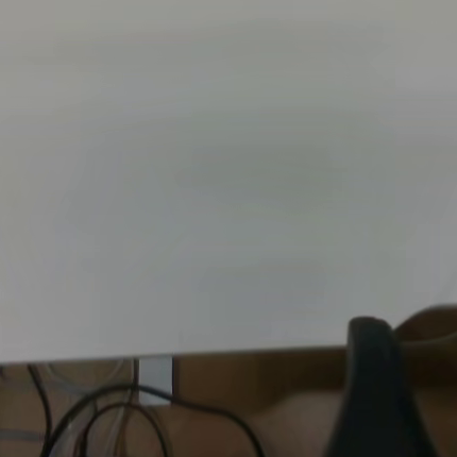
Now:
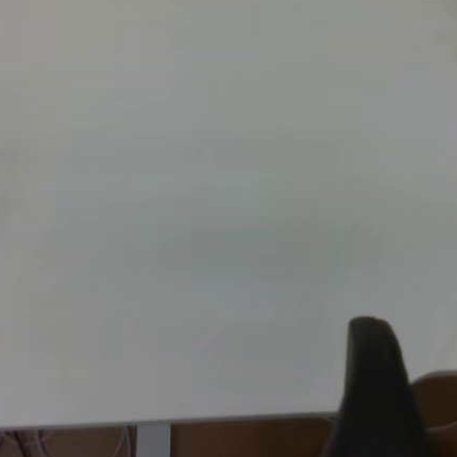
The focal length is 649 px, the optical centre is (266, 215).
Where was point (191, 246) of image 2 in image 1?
[184, 176]
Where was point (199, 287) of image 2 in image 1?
[192, 220]
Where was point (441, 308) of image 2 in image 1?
[443, 241]
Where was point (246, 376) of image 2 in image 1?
[241, 311]
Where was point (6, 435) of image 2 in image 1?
hidden
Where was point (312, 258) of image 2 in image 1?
[310, 189]
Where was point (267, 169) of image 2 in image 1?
[263, 93]
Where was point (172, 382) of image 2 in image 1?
[167, 316]
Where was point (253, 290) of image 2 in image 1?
[248, 223]
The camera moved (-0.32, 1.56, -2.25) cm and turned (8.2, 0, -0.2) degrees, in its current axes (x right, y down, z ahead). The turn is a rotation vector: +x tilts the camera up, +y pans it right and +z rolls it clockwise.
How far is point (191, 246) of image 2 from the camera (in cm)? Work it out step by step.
Same point in image 1: (184, 176)
Lens distortion: small
Without the rotation = (184, 176) rotated by (-8.2, 0, 0.2) degrees = (184, 269)
Shift in y = 269 - 246 = 23 px
Pixels from centre = 269 - 215 = 54 px
Depth = (focal length * move down - pixels from centre * move ahead) / shift = (649 * 1.56 - 54 * (-2.25)) / 23 = (1012.44 - (-121.5)) / 23 = 1133.94 / 23 = 49.3 cm
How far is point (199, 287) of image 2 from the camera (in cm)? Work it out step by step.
Same point in image 1: (192, 220)
Lens distortion: small
Without the rotation = (192, 220) rotated by (-8.2, 0, 0.2) degrees = (191, 313)
Shift in y = 313 - 287 = 26 px
Pixels from centre = 313 - 215 = 98 px
Depth = (focal length * move down - pixels from centre * move ahead) / shift = (649 * 1.56 - 98 * (-2.25)) / 26 = (1012.44 - (-220.5)) / 26 = 1232.94 / 26 = 47.4 cm
